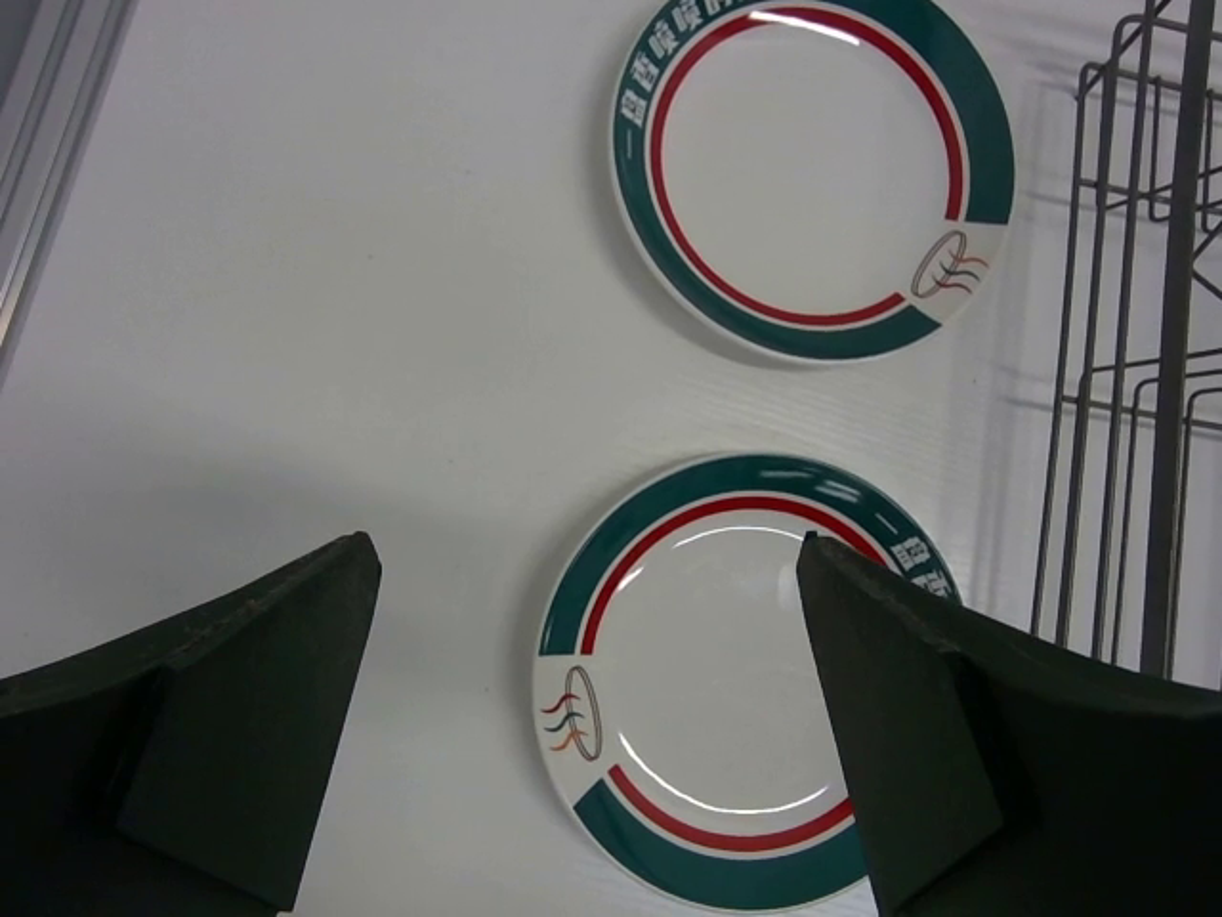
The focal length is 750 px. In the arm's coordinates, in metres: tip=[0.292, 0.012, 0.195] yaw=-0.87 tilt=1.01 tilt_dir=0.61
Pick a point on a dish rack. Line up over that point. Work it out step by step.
Dish rack: at (1104, 530)
Going straight down, the gripper lands at: (542, 555)
Gap right in the picture ~ 0.275 m
Gap up in the picture ~ 0.011 m
Picture right, in the arm's axes = (cos(yaw), sin(yaw)) = (cos(-0.87), sin(-0.87)) = (0.645, -0.764)
Picture up, in the arm's axes = (-sin(yaw), cos(yaw)) = (0.764, 0.645)
Move = gap right * picture right + gap up * picture up = 0.275 * (0.645, -0.764) + 0.011 * (0.764, 0.645) = (0.186, -0.203) m
New position = tip + move = (0.292, 0.012) + (0.186, -0.203) = (0.478, -0.191) m
Length of the move = sqrt(0.186**2 + (-0.203)**2) = 0.275 m
Already lined up (within 0.02 m)? 0.275 >= 0.02, so no
